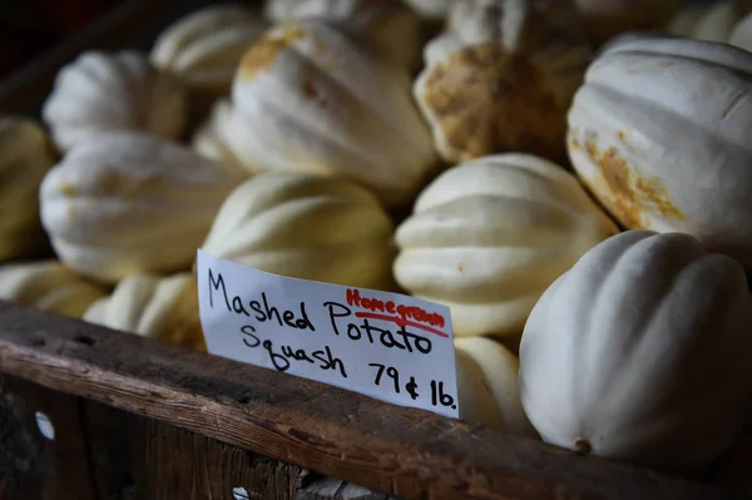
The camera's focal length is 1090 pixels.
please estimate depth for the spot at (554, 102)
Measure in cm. 63.1 cm
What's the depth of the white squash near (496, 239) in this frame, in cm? 55.5 cm
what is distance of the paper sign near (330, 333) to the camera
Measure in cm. 51.1 cm
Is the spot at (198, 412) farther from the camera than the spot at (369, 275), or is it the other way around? the spot at (369, 275)
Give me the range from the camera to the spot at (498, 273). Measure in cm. 55.0 cm
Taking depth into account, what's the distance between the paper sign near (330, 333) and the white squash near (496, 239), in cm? 10.4 cm
